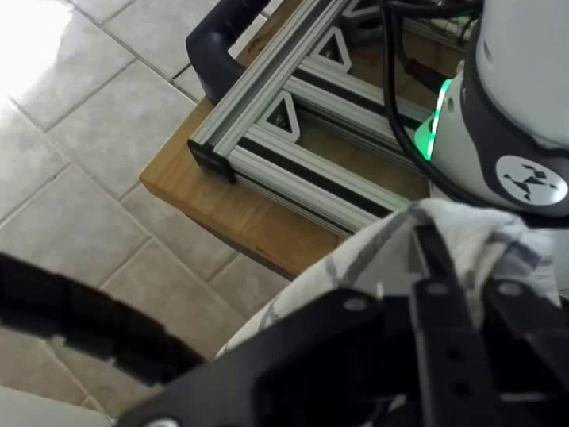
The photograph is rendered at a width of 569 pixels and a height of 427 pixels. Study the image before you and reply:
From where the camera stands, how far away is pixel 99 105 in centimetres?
134.5

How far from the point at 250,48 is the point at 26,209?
896 millimetres

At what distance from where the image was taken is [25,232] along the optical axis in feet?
3.978

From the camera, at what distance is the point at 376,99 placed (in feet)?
1.453

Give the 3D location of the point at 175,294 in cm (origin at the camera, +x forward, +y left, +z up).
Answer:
(108.1, 19.5, -14.8)

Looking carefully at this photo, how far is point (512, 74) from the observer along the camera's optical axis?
243mm

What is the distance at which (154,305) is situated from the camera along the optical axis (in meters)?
1.079

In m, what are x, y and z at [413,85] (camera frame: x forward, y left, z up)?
(0.447, -0.101, 0.100)

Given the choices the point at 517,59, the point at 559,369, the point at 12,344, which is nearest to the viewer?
the point at 559,369

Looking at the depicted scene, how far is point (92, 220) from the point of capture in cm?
119.5

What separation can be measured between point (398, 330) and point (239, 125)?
1.157ft

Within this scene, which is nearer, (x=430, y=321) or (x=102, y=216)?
(x=430, y=321)

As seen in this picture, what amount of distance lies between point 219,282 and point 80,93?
23.83 inches

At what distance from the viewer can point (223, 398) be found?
0.296 ft

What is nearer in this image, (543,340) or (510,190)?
(543,340)

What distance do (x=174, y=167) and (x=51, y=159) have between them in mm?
899

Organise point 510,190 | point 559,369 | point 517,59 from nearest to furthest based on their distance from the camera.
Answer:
point 559,369
point 517,59
point 510,190

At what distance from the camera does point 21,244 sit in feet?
3.936

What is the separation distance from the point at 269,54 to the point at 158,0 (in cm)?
111.7

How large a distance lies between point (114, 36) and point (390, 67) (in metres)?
1.165

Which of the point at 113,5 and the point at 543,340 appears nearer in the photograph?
the point at 543,340

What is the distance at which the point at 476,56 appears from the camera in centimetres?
27.8

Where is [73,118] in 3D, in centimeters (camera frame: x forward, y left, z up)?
(133.7, 46.5, 21.1)
